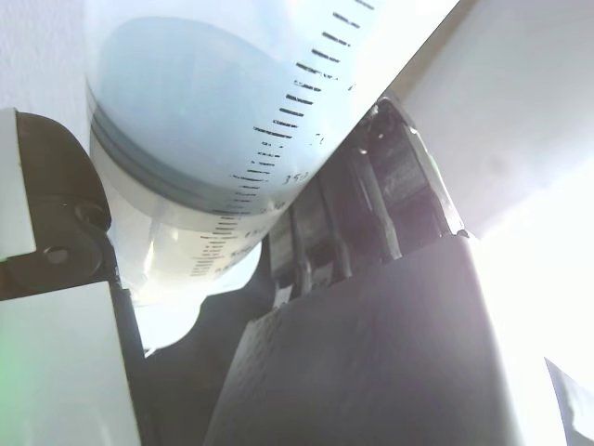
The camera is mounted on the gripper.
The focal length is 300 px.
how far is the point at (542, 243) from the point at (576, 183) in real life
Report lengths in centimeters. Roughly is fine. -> Looks like 10 centimeters.
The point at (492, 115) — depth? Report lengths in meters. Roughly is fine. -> Maybe 0.43 meters.
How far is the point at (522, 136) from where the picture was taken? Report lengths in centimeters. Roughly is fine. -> Around 41 centimeters.
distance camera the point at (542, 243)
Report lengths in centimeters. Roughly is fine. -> Maybe 45 centimeters.
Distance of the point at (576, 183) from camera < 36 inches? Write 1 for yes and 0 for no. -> 1
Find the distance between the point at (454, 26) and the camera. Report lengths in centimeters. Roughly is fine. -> Estimated at 42 centimeters.
